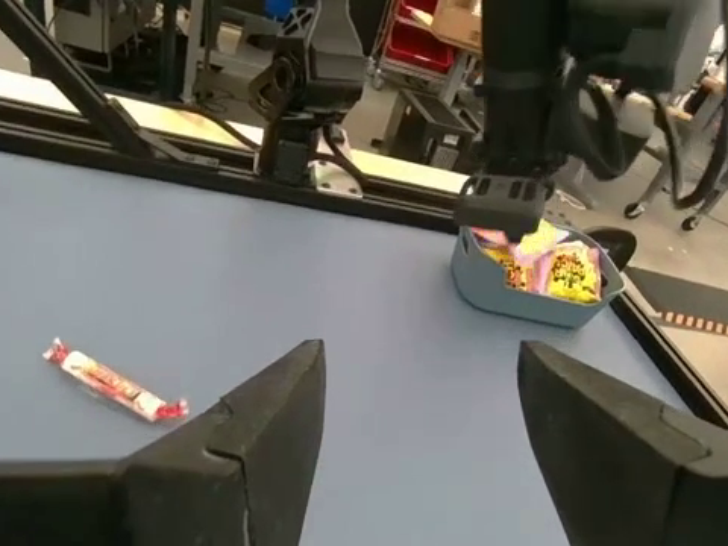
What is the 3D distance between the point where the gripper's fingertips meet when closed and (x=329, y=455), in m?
0.20

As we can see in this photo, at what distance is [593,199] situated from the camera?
3.48 m

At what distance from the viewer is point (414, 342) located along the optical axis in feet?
1.27

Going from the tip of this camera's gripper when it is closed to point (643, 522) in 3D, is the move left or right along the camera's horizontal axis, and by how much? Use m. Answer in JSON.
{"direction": "right", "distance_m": 0.023}

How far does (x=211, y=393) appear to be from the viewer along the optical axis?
0.30 m

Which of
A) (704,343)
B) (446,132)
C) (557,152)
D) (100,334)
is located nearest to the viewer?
(100,334)

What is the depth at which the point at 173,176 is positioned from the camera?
46.9 centimetres

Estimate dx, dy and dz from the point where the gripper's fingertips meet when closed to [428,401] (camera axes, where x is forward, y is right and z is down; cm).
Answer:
(23.4, 3.2, 7.1)

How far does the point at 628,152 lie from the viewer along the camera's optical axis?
12.88 inches

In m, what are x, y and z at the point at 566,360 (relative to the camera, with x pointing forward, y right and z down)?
(0.094, 0.039, 0.017)

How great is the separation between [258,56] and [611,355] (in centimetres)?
282.3

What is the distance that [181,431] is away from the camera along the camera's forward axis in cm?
6.5

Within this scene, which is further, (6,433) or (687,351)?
(687,351)

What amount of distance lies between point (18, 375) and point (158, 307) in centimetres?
9.0

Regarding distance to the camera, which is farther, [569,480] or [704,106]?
[704,106]

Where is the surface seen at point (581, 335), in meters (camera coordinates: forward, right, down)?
(0.467, 0.210, 0.061)

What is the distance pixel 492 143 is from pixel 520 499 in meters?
0.23

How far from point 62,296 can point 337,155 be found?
29.8cm

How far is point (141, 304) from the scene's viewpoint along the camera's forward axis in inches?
13.34

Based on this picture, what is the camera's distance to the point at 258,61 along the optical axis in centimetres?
277.0

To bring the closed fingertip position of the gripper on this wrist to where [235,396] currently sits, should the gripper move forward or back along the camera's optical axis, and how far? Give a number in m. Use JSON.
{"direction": "back", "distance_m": 0.032}

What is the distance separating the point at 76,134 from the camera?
47.1 cm

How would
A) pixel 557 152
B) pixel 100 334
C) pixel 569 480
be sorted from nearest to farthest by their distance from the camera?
pixel 569 480 → pixel 100 334 → pixel 557 152

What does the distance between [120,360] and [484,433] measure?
0.24 m

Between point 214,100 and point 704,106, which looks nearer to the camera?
point 214,100

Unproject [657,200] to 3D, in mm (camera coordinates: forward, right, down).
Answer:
(3866, 2364, -581)

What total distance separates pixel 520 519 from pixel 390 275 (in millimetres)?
231
